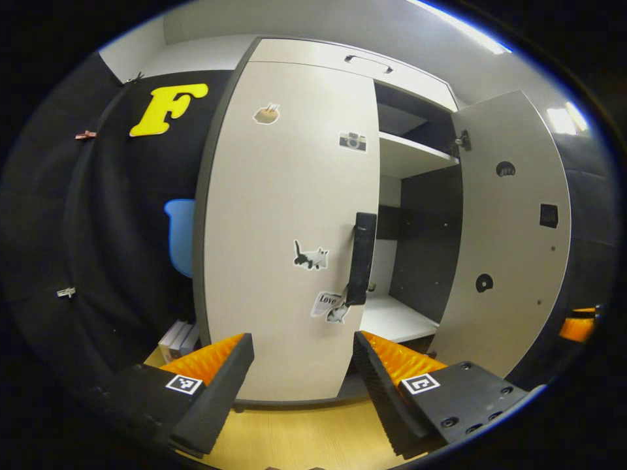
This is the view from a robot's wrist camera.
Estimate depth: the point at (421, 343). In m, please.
0.445 metres.
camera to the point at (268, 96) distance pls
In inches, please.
About 10.4 inches from the camera.
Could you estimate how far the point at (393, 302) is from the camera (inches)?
23.9 inches.
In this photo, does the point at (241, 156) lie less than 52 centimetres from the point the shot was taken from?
Yes
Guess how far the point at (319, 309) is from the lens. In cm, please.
The point at (319, 309) sits about 30.8 centimetres away.
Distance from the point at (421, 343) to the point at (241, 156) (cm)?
~63.6 centimetres
